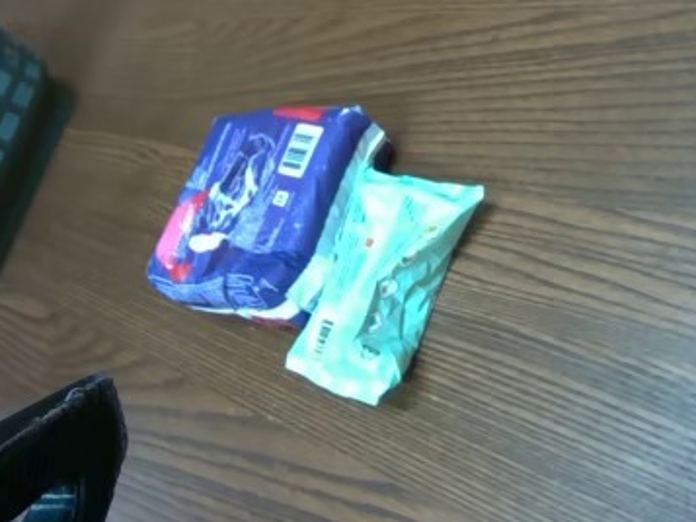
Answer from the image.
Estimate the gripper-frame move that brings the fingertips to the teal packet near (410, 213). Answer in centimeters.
Left by 0.8 centimeters, then down by 8.7 centimeters, then forward by 23.1 centimeters.
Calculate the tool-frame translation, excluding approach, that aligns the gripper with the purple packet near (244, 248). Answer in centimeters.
Left by 10.1 centimeters, then down by 11.0 centimeters.
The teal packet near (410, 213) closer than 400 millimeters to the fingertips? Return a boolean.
True
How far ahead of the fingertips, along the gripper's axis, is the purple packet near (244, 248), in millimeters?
Around 233 millimeters.
